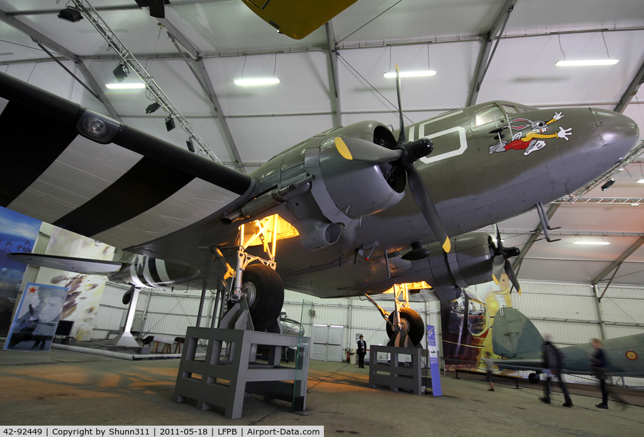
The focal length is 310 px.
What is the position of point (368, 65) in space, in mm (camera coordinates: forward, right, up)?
(15008, 2220, 7354)

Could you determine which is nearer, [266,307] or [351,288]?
[266,307]

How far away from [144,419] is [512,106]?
732cm

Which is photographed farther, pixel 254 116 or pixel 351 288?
pixel 254 116

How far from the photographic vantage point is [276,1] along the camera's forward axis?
5.41 m

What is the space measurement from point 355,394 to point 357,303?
20885 mm

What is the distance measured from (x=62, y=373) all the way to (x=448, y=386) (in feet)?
36.5

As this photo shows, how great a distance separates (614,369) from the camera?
12750mm

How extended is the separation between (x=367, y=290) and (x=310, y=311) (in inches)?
264

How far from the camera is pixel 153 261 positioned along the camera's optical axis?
1289 cm

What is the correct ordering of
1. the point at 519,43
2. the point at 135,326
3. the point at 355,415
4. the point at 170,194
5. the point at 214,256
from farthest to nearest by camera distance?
the point at 135,326
the point at 519,43
the point at 214,256
the point at 170,194
the point at 355,415

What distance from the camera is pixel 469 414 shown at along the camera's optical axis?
564cm

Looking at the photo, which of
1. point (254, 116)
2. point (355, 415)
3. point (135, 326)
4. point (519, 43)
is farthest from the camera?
point (135, 326)

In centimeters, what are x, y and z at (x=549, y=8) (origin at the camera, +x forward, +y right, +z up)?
(1220, 888, 819)

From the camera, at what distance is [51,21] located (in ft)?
45.5

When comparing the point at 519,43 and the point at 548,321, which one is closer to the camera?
the point at 519,43

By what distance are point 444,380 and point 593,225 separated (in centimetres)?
1600

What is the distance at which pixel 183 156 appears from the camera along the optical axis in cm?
508

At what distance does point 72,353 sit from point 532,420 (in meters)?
14.0

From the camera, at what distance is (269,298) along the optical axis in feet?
16.3

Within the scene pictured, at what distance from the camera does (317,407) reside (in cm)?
489

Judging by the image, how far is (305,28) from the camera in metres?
6.22

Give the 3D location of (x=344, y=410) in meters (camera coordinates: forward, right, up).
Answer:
(4.90, 0.36, -3.01)
